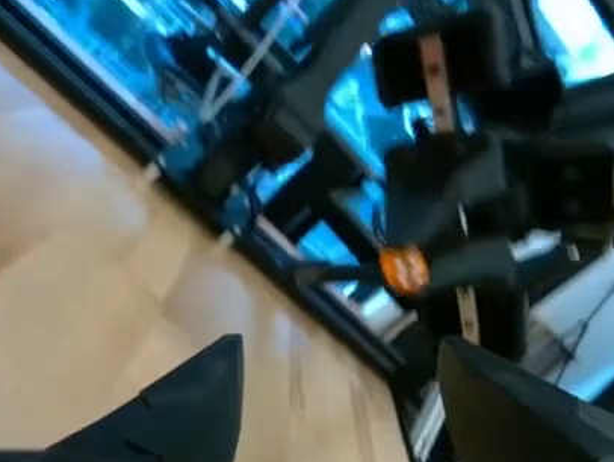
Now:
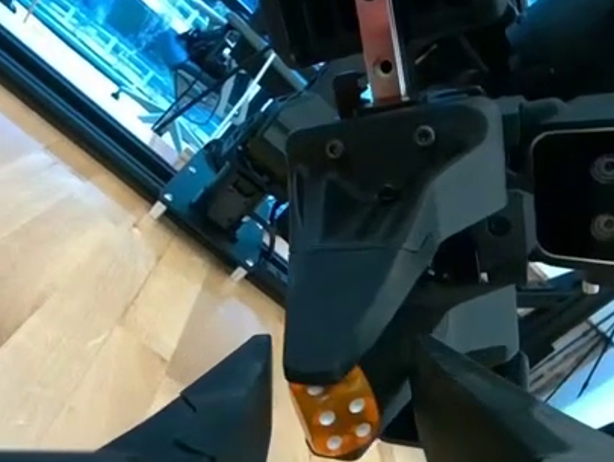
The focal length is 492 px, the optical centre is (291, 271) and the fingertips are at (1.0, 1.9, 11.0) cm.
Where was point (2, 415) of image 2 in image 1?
[12, 321]
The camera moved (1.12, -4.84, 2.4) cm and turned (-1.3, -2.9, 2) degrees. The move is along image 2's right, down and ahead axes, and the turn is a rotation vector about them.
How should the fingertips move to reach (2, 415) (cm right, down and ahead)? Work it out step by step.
In image 1: (12, 321)
Lens distortion: small
Without the rotation = (12, 321) rotated by (1.3, 2.9, -2) degrees = (46, 318)
Shift in y = 318 - 415 = -97 px
Pixels from centre = 318 - 271 = 47 px
Depth = (focal length * move down - pixels from centre * move ahead) / shift = (492 * (-4.84) - 47 * 2.4) / (-97) = (-2381.28 - 112.8) / (-97) = -2494.08 / (-97) = 25.7 cm
Right of the camera: about -15.3 cm
Down from the camera: about 7.6 cm
Offset = (right, down, depth) - fingertips = (-15.3, 7.6, 25.7) - (1.0, 1.9, 11.0) = (-16.3, 5.7, 14.7) cm
Between the fingers? no
